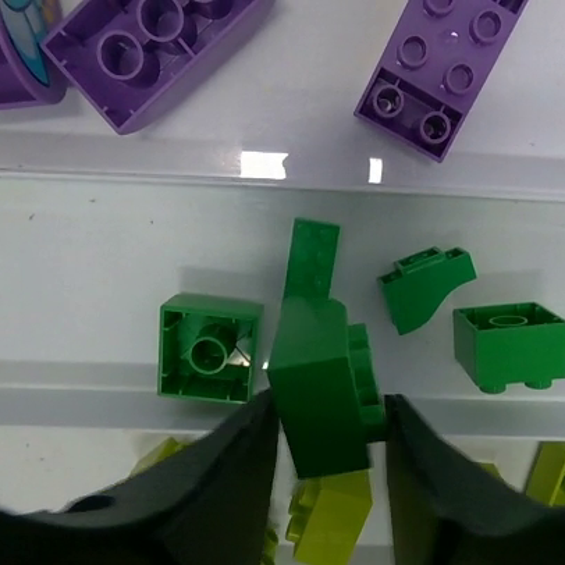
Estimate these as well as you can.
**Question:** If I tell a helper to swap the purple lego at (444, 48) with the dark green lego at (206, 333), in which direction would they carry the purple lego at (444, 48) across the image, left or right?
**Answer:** left

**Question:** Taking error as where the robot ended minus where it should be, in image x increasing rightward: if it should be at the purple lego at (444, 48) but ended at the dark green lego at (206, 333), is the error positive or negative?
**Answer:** negative

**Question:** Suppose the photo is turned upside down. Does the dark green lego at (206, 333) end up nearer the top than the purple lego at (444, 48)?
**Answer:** yes

